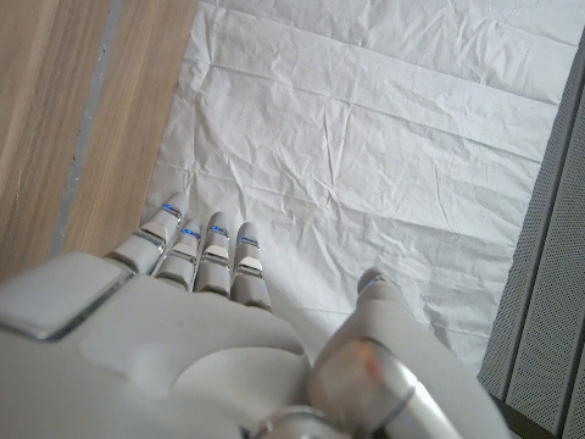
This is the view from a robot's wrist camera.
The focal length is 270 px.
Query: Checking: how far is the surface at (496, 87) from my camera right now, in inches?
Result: 26.5 in
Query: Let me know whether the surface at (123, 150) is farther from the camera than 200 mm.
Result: yes
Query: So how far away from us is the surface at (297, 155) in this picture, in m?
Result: 0.561 m
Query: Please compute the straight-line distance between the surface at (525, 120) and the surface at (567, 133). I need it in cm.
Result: 98.8 cm
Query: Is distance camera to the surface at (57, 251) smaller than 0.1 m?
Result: no
